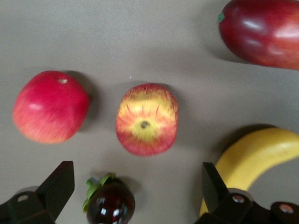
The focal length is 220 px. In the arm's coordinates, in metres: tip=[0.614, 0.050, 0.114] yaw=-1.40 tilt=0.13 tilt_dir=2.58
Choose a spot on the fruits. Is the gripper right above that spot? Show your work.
Fruits: pixel (111, 203)
Where the gripper would land: (145, 145)
Error right in the image ≈ -0.045 m
Error up in the image ≈ -0.086 m
Image right, in the arm's axes = (cos(yaw), sin(yaw)) = (cos(-1.40), sin(-1.40)) = (0.170, -0.985)
Image up, in the arm's axes = (-sin(yaw), cos(yaw)) = (0.985, 0.170)
Move = error right × image right + error up × image up = -0.045 × (0.170, -0.985) + (-0.086) × (0.985, 0.170) = (-0.092, 0.030) m
New position = tip + move = (0.614, 0.050) + (-0.092, 0.030) = (0.522, 0.080) m
Length of the move = √((-0.092)² + 0.030²) = 0.097 m
Lined up (within 0.02 m)? 0.097 ≥ 0.02, so no
